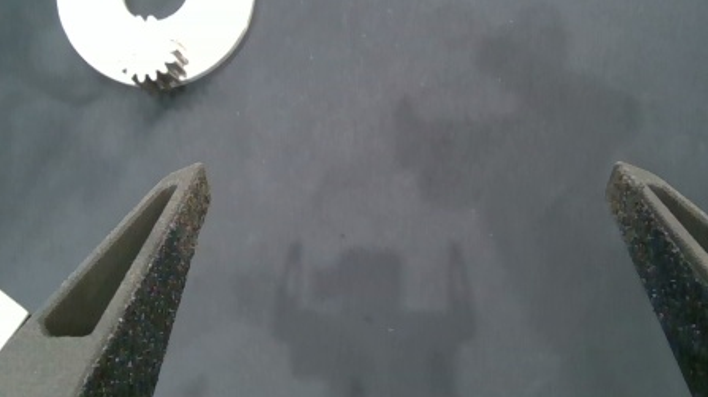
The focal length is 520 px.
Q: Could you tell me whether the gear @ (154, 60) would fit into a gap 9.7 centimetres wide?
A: yes
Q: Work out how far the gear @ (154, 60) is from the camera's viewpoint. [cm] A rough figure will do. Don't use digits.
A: thirty-five centimetres
